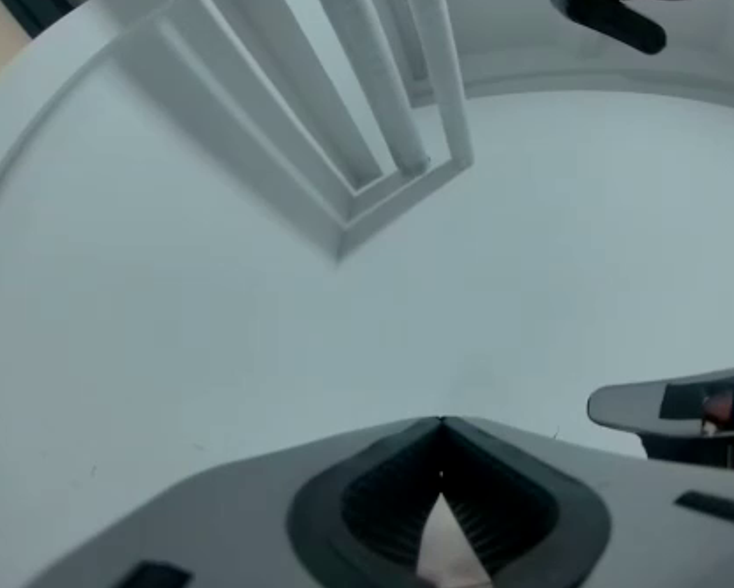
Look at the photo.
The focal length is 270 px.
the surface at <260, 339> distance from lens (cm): 70.3
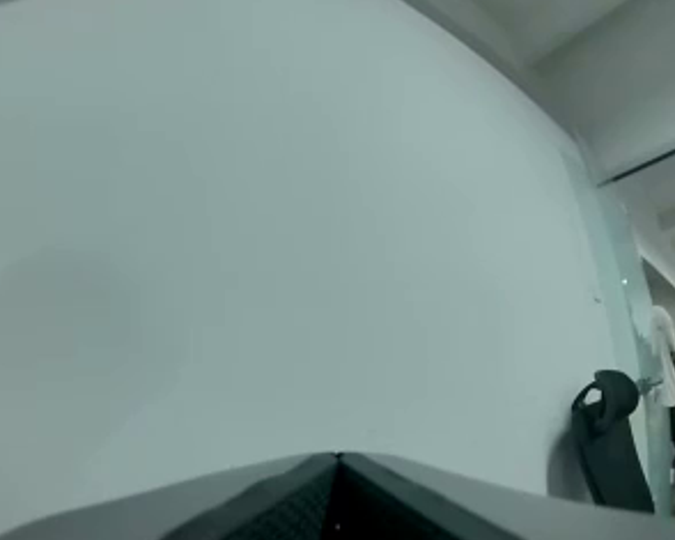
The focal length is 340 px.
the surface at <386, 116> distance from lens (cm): 81.7
